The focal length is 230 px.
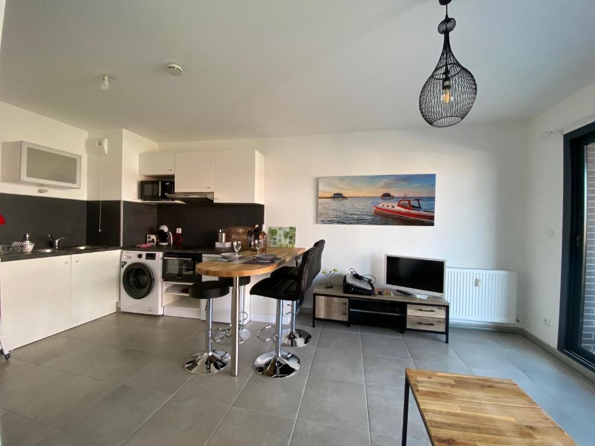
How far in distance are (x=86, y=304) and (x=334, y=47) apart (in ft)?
12.4

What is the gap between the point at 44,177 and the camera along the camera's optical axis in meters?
2.70

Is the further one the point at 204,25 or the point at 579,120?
the point at 579,120

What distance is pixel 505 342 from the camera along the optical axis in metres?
2.59

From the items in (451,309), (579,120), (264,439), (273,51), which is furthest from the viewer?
(451,309)

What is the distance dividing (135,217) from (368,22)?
3.63m

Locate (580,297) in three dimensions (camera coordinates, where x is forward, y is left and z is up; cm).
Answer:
(224, -271, -71)

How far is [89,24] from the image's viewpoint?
4.90ft

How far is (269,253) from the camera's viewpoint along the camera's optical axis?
8.32 feet

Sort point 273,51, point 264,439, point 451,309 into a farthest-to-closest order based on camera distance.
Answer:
1. point 451,309
2. point 273,51
3. point 264,439

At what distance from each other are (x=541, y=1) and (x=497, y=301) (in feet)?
9.10

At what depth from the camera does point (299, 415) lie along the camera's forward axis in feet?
5.13

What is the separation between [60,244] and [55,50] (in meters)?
2.41

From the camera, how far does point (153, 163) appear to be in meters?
3.38

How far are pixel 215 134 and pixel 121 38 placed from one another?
1753mm

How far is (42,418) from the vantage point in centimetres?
151

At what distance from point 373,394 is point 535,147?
3.19 meters

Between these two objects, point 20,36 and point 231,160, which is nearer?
point 20,36

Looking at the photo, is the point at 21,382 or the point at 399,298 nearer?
the point at 21,382

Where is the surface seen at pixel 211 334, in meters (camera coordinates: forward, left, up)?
(2.31, 0.85, -1.10)

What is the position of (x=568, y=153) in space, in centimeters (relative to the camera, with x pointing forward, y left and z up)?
(227, -263, 68)

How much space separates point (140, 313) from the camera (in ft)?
10.4

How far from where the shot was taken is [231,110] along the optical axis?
2.62 metres
